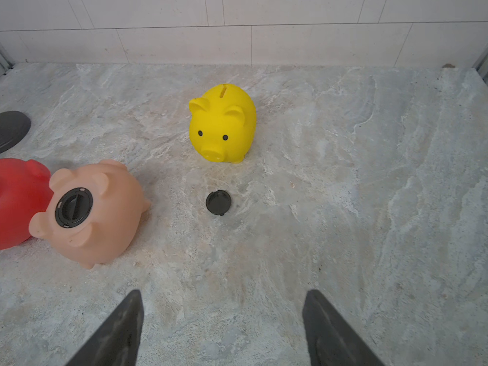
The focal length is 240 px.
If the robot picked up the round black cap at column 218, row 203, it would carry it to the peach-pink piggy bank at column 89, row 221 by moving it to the left in the frame.
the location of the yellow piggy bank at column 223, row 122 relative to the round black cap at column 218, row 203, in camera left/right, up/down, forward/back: 0.3 in right, 4.2 in up and 0.9 in back
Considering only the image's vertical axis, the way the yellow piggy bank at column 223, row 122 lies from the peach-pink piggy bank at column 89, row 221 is up.
